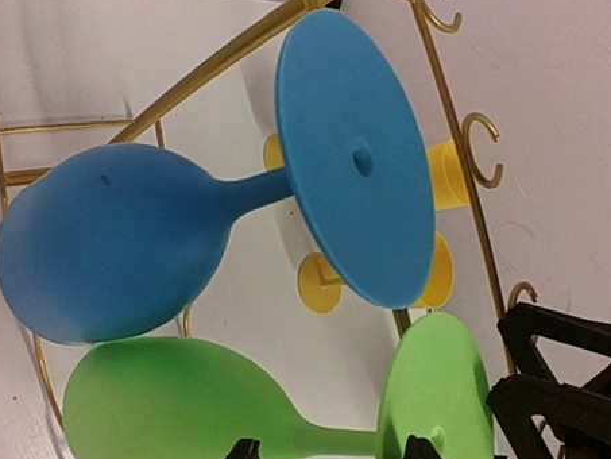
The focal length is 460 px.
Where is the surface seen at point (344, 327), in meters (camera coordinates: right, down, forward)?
(0.050, 0.128, 0.589)

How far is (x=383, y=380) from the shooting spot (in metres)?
0.626

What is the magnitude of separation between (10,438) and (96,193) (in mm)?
293

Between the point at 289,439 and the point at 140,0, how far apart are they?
1.598ft

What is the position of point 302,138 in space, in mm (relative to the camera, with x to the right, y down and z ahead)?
(-1, -17, 87)

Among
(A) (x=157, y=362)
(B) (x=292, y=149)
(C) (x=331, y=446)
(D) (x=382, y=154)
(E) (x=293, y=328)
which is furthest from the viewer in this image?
(E) (x=293, y=328)

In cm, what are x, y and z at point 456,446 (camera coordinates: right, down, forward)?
(4.1, 6.1, 11.3)

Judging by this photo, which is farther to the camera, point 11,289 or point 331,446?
point 11,289

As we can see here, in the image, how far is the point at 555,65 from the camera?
0.547 metres

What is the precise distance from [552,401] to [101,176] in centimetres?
16.6

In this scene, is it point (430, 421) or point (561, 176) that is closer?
point (430, 421)

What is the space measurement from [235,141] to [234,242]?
0.118 metres

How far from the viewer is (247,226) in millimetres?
512

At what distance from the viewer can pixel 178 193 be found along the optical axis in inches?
5.46

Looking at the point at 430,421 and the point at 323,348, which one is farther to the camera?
the point at 323,348

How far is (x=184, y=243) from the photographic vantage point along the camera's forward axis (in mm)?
137

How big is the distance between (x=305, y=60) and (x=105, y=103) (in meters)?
0.385

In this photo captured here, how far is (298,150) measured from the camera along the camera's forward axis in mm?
85

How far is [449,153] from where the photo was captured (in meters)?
0.526

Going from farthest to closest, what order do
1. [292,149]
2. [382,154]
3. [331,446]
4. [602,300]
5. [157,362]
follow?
[602,300]
[157,362]
[331,446]
[382,154]
[292,149]

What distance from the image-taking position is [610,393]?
16.5 cm

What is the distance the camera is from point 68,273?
14.2 cm

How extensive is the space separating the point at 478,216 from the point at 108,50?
403 mm
